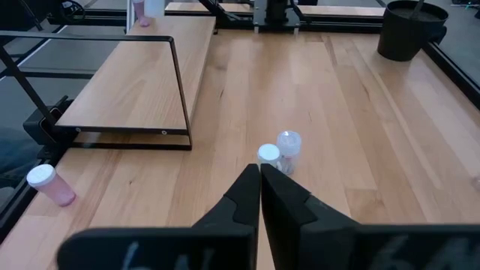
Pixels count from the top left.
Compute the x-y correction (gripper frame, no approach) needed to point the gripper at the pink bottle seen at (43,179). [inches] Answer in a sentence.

The gripper should go 9.3 inches to the left and 3.6 inches down.

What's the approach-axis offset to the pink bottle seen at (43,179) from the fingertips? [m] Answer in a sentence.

In the gripper's forward direction, the gap from the tips to the pink bottle seen at (43,179) measures 0.144 metres.

